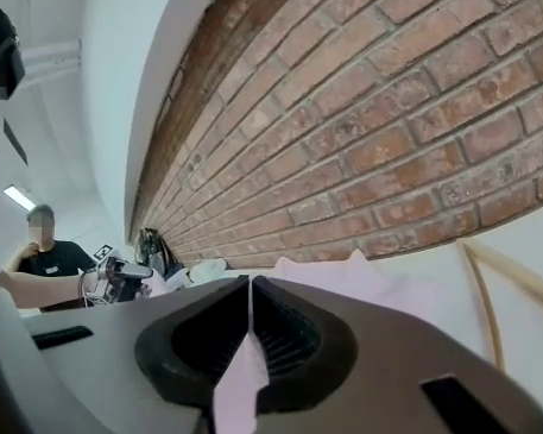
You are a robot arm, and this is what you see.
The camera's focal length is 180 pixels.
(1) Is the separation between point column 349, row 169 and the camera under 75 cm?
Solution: Yes
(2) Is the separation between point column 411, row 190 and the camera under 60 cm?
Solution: Yes
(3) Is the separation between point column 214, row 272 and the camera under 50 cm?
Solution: No
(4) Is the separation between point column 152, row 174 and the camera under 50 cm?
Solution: No
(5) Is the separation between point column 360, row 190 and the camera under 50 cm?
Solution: Yes
